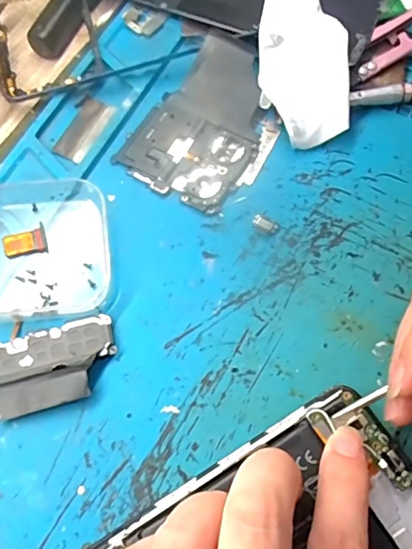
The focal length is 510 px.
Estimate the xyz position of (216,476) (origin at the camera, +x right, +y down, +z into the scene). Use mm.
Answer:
(4, 77, 188)

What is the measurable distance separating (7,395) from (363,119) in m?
0.212

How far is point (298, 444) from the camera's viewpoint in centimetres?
19.0

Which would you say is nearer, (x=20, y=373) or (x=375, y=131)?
(x=20, y=373)

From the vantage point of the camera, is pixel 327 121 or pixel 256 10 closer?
pixel 327 121

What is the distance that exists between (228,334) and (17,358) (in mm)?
91

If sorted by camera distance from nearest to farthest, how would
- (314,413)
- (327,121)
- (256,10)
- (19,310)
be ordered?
(314,413), (19,310), (327,121), (256,10)

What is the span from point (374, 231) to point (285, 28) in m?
0.111

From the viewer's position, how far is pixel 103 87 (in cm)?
27.7

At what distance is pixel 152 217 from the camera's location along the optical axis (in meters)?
0.246

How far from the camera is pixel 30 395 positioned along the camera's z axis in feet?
0.671

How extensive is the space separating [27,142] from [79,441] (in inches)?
5.93

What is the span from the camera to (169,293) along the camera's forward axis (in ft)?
0.754

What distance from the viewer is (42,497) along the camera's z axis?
0.637 feet

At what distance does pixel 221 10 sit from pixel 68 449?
236mm

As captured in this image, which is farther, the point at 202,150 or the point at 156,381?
the point at 202,150

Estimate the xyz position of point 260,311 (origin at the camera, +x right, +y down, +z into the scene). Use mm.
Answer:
(24, 17, 224)

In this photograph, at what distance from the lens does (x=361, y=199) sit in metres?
0.245

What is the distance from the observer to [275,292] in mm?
228

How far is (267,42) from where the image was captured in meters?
0.262

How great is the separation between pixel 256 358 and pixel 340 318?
0.134 feet

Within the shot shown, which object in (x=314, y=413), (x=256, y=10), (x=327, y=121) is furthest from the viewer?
(x=256, y=10)

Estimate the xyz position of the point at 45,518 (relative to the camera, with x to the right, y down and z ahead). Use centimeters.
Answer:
(-6.2, 9.5, 19.1)
